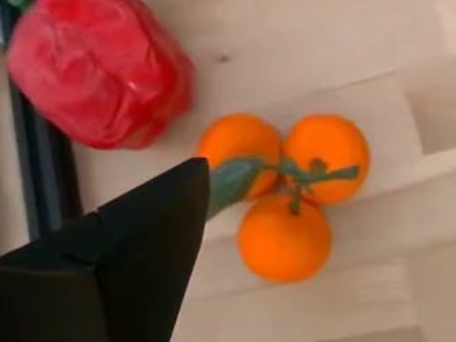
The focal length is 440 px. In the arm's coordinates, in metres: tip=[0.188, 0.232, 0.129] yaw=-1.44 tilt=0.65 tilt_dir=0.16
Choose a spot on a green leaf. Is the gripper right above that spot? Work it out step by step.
Green leaf: at (232, 177)
Going straight down, the gripper lands at: (321, 216)
Offset right in the picture ≈ -0.041 m
Offset up in the picture ≈ 0.018 m
Picture right, in the arm's axes = (cos(yaw), sin(yaw)) = (cos(-1.44), sin(-1.44)) = (0.130, -0.991)
Picture up, in the arm's axes = (-sin(yaw), cos(yaw)) = (0.991, 0.130)
Move = offset right × picture right + offset up × picture up = -0.041 × (0.130, -0.991) + 0.018 × (0.991, 0.130) = (0.013, 0.043) m
New position = tip + move = (0.188, 0.232) + (0.013, 0.043) = (0.201, 0.275) m
Distance to move = √(0.013² + 0.043²) = 0.045 m
Lined up (within 0.02 m)? 0.045 ≥ 0.02, so no
